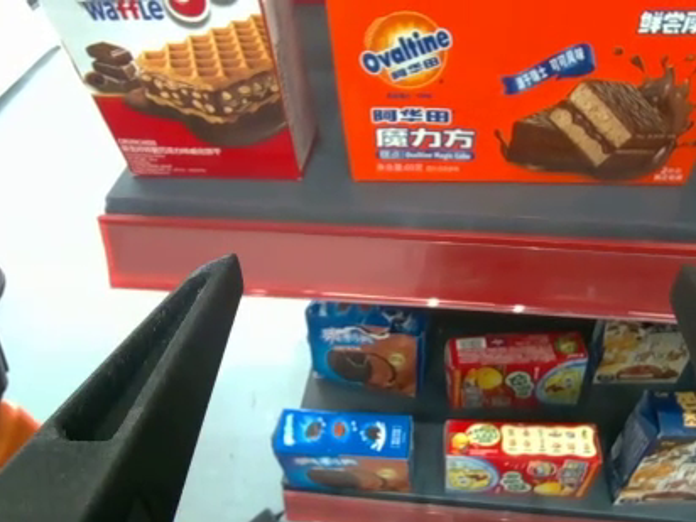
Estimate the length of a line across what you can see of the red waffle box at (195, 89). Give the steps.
True size: about 9.2 cm
Edge pixels: (88, 89), (306, 89)
Apparent size = 306 - 88 = 218 px
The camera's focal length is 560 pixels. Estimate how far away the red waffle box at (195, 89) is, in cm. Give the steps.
Depth = focal length * true size / apparent size = 560 * 9.2 / 218 = 23.6 cm
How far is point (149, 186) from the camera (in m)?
0.263
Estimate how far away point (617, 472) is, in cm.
50.7
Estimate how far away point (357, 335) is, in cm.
55.6
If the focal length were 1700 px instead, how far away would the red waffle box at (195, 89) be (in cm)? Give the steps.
Depth = focal length * true size / apparent size = 1700 * 9.2 / 218 = 71.7 cm
